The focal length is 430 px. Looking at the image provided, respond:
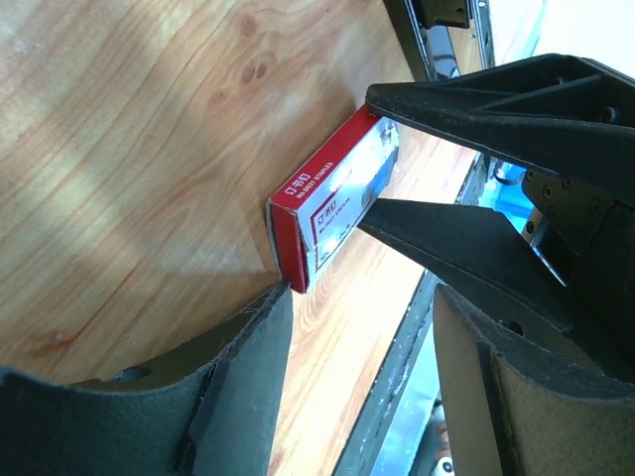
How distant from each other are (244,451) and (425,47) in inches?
6.86

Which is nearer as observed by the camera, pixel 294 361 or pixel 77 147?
pixel 77 147

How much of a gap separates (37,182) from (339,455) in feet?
0.926

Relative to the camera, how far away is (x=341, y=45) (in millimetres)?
143

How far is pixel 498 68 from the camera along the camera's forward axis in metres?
0.151

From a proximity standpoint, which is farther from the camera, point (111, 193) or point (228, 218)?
point (228, 218)

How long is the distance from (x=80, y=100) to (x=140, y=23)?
1.8cm

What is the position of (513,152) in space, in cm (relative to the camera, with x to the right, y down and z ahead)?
(5.9, -2.6, 12.4)

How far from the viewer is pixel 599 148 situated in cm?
10.8

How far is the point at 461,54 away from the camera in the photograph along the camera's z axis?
0.197 metres

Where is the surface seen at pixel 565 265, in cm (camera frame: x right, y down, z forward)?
(10.4, 1.1, 16.9)

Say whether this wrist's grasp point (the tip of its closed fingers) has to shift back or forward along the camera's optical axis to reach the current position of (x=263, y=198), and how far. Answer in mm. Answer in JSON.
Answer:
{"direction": "back", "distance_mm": 20}

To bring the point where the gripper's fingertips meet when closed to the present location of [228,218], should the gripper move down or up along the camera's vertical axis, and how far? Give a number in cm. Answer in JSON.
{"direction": "up", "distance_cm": 2.4}

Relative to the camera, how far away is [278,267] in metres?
0.148

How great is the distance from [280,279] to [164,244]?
56 mm

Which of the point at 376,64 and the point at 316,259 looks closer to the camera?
the point at 316,259

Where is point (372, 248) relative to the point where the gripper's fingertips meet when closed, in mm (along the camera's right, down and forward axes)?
(15, -13, 85)

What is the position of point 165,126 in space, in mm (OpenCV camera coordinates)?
(-31, -23, 91)

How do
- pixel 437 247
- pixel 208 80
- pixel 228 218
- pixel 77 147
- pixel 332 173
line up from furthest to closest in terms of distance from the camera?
1. pixel 437 247
2. pixel 332 173
3. pixel 228 218
4. pixel 208 80
5. pixel 77 147

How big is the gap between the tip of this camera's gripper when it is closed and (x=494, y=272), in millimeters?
52

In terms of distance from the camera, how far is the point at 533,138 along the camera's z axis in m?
0.118

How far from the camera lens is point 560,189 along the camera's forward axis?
16.1 cm

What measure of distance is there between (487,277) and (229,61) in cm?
11.2

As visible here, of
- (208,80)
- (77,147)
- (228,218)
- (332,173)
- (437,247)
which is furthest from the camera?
(437,247)

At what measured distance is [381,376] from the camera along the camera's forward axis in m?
0.342

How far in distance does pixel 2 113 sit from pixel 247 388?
63mm

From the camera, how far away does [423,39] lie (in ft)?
0.601
